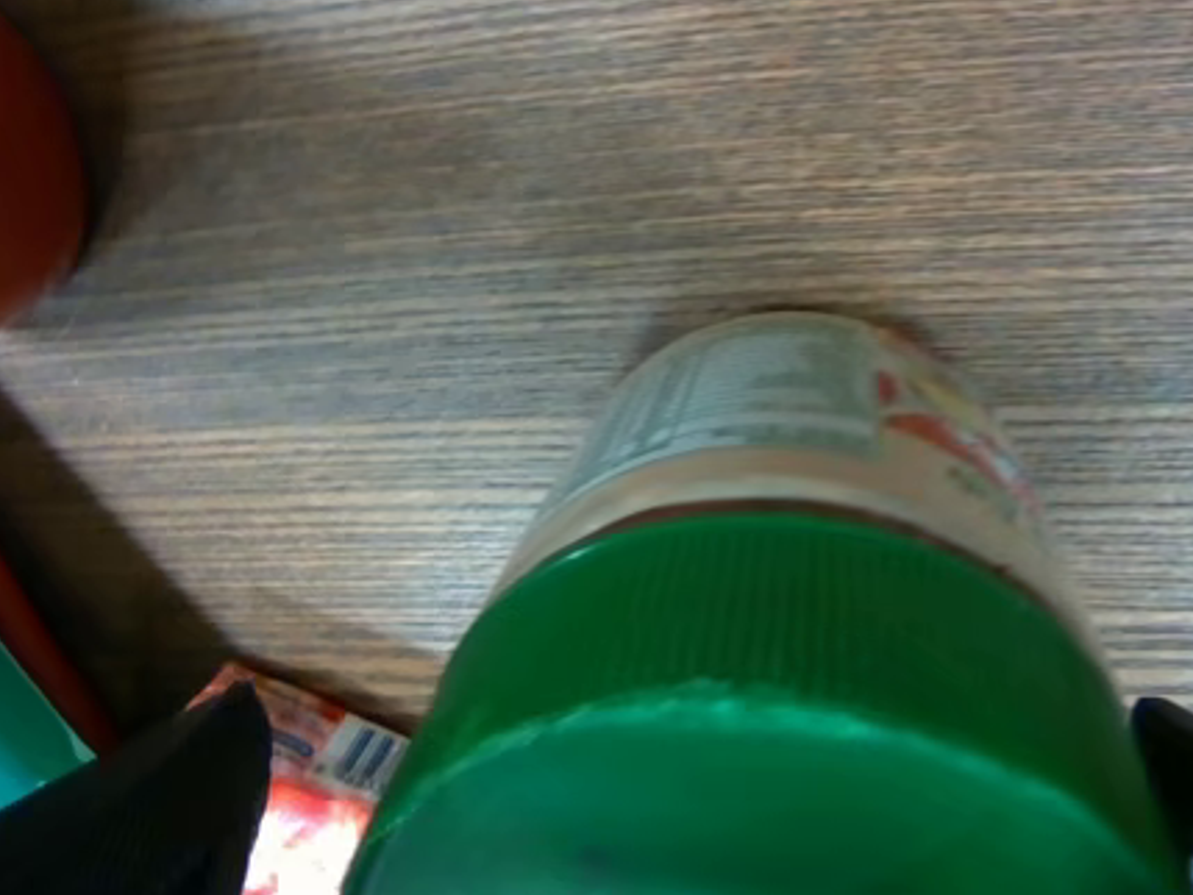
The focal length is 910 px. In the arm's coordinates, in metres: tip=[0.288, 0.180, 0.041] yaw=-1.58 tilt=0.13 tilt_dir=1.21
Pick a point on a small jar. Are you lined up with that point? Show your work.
Small jar: at (777, 712)
Spot straight below the gripper: (735, 503)
Error right in the picture ~ 0.009 m
Error up in the picture ~ 0.028 m (measured in the arm's xy plane; from this camera angle, the point appears below the landing spot)
Picture right, in the arm's axes = (cos(yaw), sin(yaw)) = (cos(-1.58), sin(-1.58)) = (-0.009, -1.000)
Picture up, in the arm's axes = (-sin(yaw), cos(yaw)) = (1.000, -0.009)
Move = error right * picture right + error up * picture up = 0.009 * (-0.009, -1.000) + 0.028 * (1.000, -0.009) = (0.028, -0.009) m
New position = tip + move = (0.288, 0.180) + (0.028, -0.009) = (0.316, 0.171) m
Distance to move = sqrt(0.028**2 + (-0.009)**2) = 0.029 m
Lined up (within 0.02 m)? 0.029 >= 0.02, so no
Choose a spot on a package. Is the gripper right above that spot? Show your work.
Package: at (340, 754)
Spot straight below the gripper: (735, 503)
Error right in the picture ~ -0.069 m
Error up in the picture ~ -0.050 m
Picture right, in the arm's axes = (cos(yaw), sin(yaw)) = (cos(-1.58), sin(-1.58)) = (-0.009, -1.000)
Picture up, in the arm's axes = (-sin(yaw), cos(yaw)) = (1.000, -0.009)
Move = error right * picture right + error up * picture up = -0.069 * (-0.009, -1.000) + (-0.050) * (1.000, -0.009) = (-0.049, 0.069) m
New position = tip + move = (0.288, 0.180) + (-0.049, 0.069) = (0.239, 0.249) m
Distance to move = sqrt((-0.049)**2 + 0.069**2) = 0.085 m
Lined up (within 0.02 m)? 0.085 >= 0.02, so no
